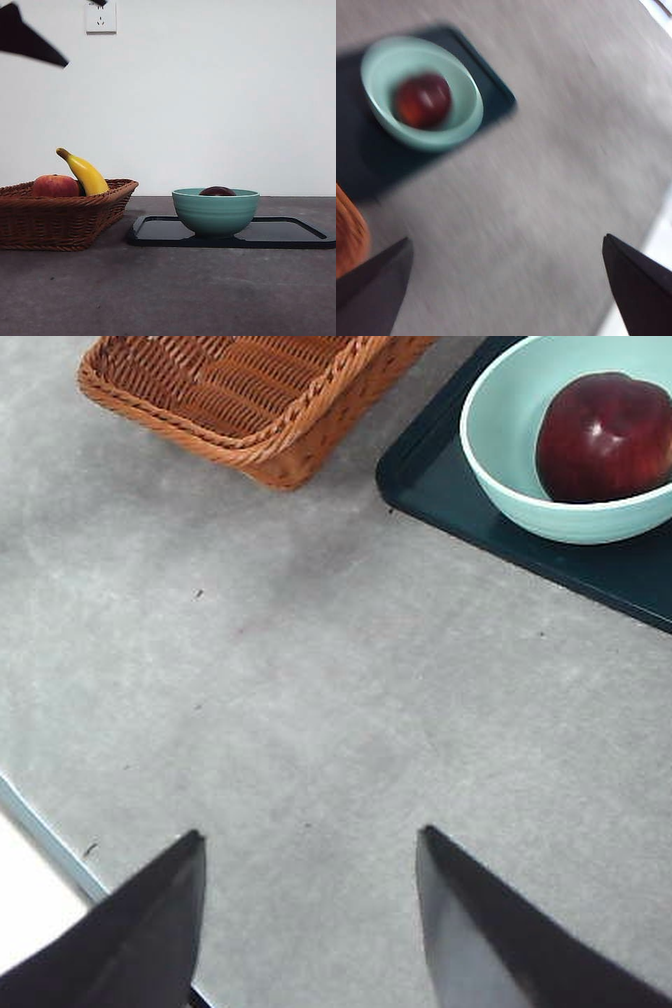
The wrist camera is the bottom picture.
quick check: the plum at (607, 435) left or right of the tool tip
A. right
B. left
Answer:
A. right
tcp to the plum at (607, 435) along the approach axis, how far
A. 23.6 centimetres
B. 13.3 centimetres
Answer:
A. 23.6 centimetres
